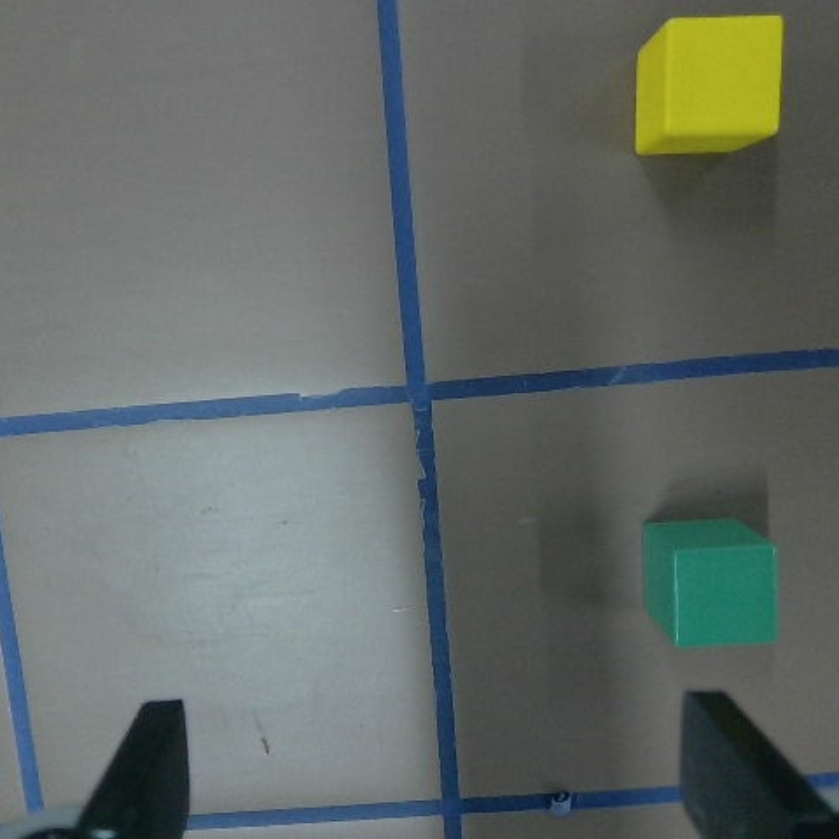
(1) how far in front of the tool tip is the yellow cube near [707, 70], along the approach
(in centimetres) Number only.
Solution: 21.5
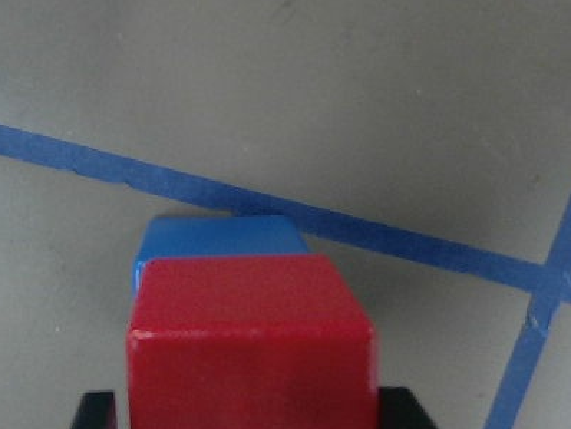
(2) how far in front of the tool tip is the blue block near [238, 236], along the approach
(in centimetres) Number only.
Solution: 4.5
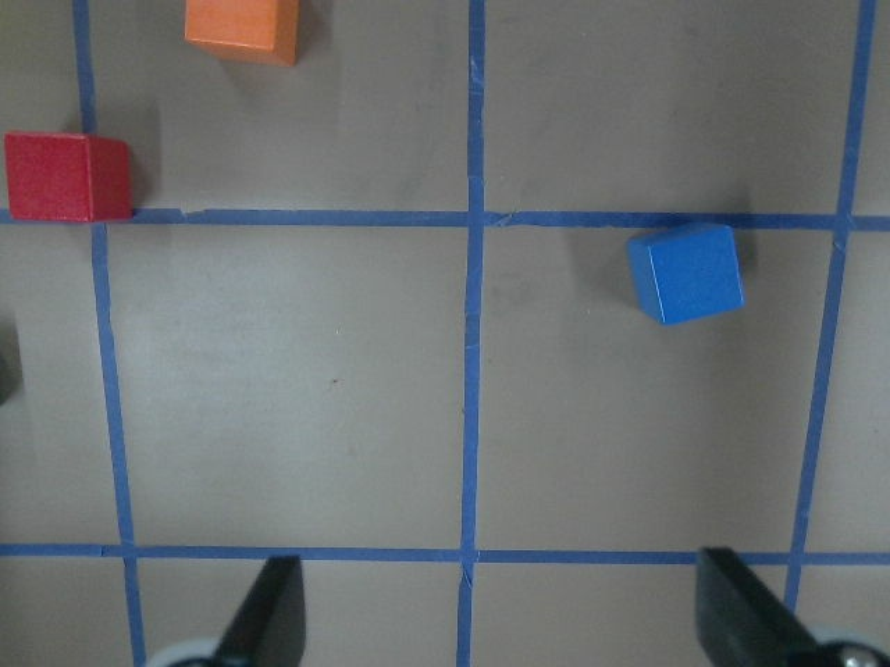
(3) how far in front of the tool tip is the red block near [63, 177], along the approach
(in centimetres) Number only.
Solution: 22.2
